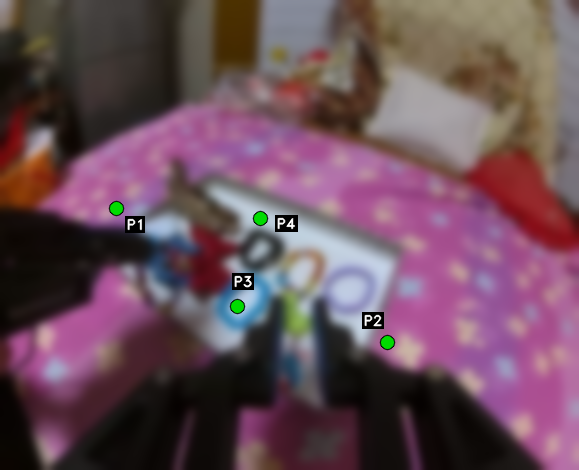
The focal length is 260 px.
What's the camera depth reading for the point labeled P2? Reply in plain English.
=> 24.4 centimetres from the camera.
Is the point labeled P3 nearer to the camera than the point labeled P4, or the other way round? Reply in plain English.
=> I'd say the point labeled P3.
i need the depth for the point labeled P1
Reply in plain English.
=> Estimated at 39.2 centimetres.
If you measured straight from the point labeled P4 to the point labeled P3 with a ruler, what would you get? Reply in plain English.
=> It's about 15.4 centimetres.
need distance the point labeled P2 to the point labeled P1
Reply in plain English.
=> My estimate is 48.1 centimetres.
